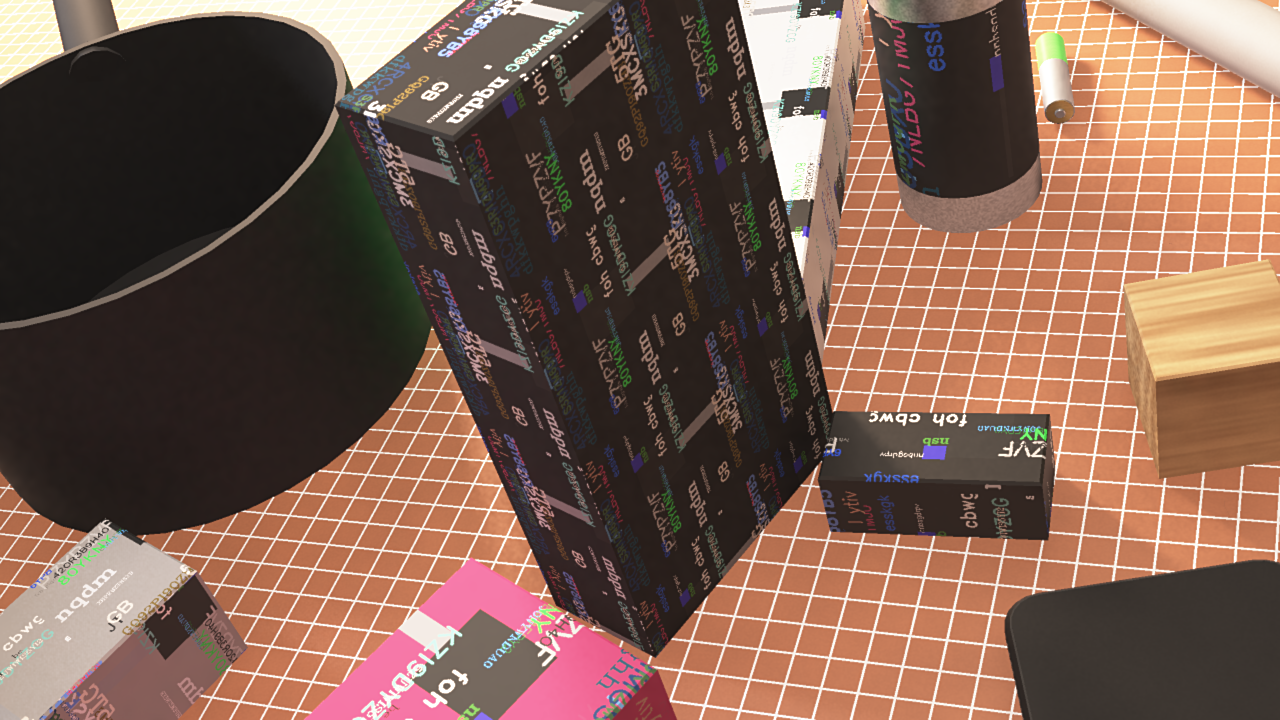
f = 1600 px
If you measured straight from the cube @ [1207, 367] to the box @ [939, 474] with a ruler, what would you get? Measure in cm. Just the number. 7.4
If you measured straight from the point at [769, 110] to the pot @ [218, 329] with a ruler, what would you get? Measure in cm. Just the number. 20.0
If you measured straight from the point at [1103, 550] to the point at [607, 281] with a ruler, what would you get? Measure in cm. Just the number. 15.9
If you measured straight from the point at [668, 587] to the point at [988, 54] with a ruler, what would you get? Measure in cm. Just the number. 19.4
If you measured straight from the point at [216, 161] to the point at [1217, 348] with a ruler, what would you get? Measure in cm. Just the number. 38.3
